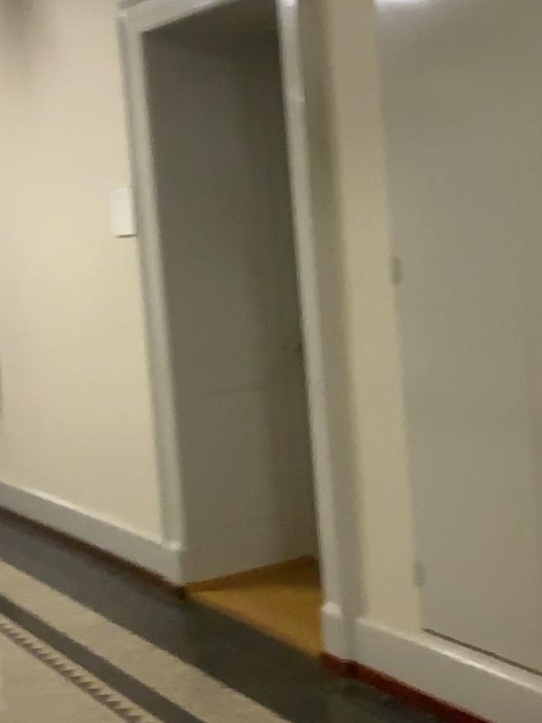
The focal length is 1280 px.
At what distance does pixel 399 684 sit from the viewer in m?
4.18

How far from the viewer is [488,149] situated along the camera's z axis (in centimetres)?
350

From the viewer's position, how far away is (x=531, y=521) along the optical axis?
11.8 ft

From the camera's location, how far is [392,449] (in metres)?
4.13

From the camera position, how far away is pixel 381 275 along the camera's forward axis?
161 inches

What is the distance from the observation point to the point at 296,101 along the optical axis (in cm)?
430

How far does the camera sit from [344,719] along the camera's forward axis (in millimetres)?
3968

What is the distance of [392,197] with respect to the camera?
398 centimetres

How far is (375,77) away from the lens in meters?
3.96
